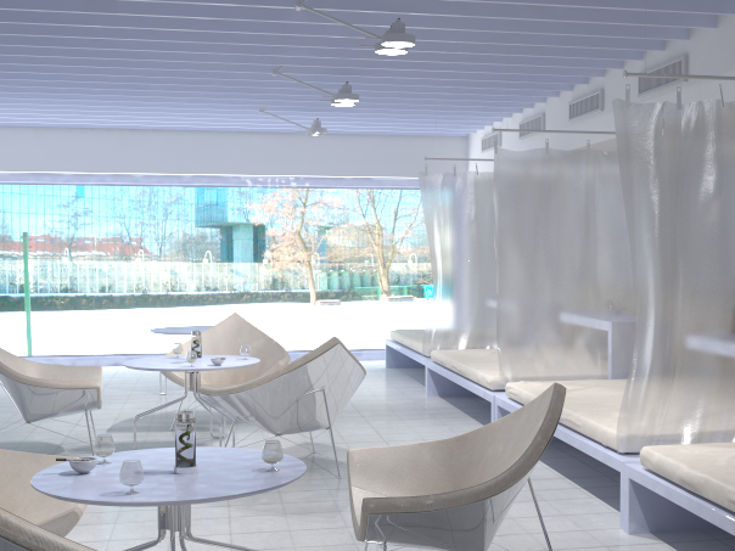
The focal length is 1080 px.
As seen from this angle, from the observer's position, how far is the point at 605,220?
6.82m

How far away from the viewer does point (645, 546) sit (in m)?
4.34

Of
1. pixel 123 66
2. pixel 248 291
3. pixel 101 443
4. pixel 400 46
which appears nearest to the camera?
pixel 101 443

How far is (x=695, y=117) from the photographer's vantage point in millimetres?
4578

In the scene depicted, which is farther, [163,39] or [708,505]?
[163,39]

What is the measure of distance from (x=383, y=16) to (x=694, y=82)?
72.6 inches

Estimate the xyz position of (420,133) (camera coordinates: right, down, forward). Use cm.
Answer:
(58, -154, 1171)

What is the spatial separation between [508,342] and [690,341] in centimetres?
222

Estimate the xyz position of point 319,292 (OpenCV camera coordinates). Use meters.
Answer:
(-0.59, 0.21, 13.42)

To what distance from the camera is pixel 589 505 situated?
16.6ft

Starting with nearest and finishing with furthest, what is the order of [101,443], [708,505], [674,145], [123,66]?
[101,443], [708,505], [674,145], [123,66]

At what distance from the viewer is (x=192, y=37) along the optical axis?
654cm

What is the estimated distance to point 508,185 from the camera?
6731 mm

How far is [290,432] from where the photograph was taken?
5940 millimetres

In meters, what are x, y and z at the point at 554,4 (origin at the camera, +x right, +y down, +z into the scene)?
(0.94, -1.37, 5.41)

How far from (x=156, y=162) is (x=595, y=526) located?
7734 mm

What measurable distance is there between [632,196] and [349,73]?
11.6 ft

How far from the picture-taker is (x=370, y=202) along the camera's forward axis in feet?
44.2

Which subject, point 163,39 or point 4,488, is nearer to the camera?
point 4,488

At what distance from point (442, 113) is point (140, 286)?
4902 mm

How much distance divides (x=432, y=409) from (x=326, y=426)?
2.25m

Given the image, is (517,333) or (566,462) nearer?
(566,462)

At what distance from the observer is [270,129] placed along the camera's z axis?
11488mm
